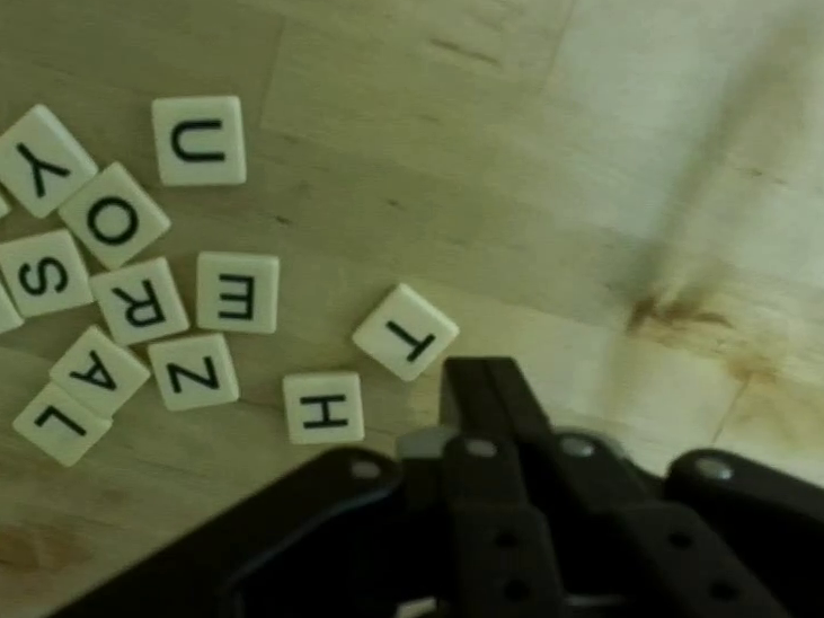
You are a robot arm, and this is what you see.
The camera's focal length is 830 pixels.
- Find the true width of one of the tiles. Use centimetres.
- 1.9 centimetres.
